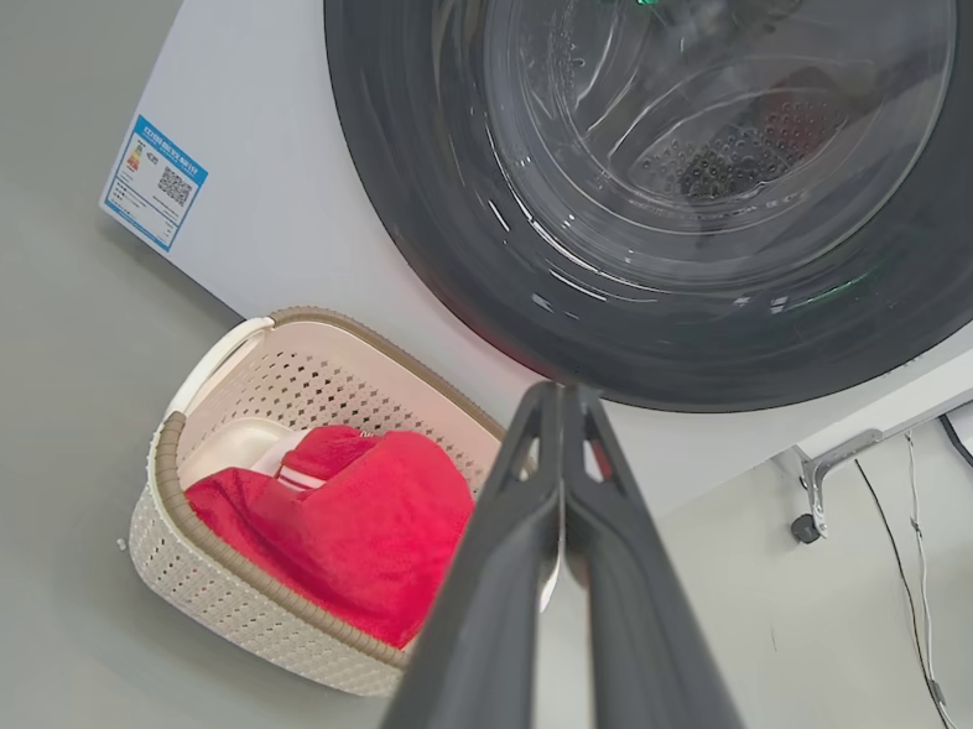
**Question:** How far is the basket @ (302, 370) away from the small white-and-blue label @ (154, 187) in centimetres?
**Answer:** 18.7 cm

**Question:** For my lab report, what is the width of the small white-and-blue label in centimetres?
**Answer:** 6.7 cm

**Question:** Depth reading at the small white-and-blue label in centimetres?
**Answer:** 46.3 cm

